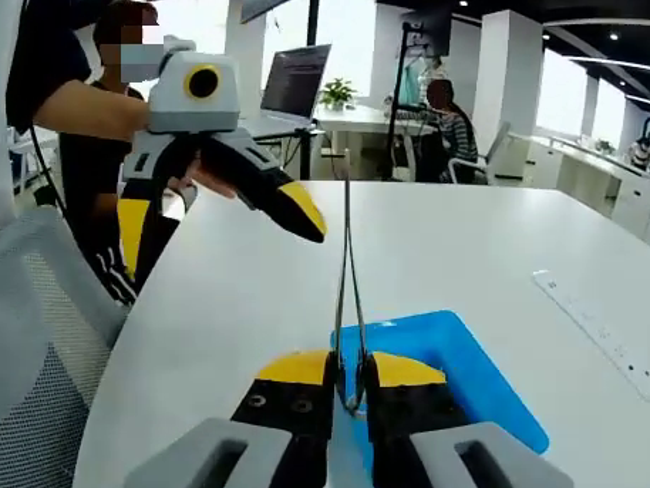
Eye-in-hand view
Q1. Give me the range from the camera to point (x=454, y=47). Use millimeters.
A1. About 3542 mm.

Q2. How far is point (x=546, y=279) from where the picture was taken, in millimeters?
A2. It's 389 mm away.

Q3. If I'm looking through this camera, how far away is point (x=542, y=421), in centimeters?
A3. The camera is 18.9 cm from point (x=542, y=421).

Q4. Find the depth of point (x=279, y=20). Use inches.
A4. About 132.5 in.

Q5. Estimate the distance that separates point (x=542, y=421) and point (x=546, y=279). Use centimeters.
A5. 27.8 cm or so.

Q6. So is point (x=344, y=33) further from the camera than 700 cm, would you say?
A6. No

